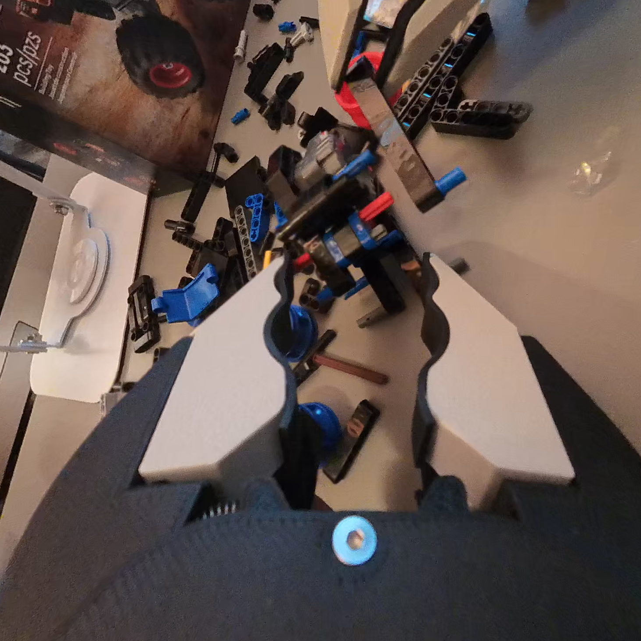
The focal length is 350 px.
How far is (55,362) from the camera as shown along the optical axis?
0.363 meters

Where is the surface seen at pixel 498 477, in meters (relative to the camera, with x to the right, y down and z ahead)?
(0.032, 0.027, 0.060)

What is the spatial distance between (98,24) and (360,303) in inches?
8.68

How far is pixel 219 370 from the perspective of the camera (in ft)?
0.280

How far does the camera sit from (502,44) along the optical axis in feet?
0.472

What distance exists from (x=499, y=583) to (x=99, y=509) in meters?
0.060

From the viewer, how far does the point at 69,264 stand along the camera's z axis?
0.363m

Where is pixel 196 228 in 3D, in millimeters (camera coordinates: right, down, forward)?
(-89, -71, 269)

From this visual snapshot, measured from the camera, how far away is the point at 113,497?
65 millimetres

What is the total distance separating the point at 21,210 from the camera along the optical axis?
115.1 cm

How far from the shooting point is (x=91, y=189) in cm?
38.3

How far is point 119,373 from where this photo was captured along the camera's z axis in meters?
0.301

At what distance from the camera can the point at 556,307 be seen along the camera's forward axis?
0.121m

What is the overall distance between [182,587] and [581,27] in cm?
21.2

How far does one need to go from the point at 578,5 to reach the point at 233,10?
0.244 metres

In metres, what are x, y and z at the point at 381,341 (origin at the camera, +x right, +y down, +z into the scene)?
(0.030, 0.008, 0.164)
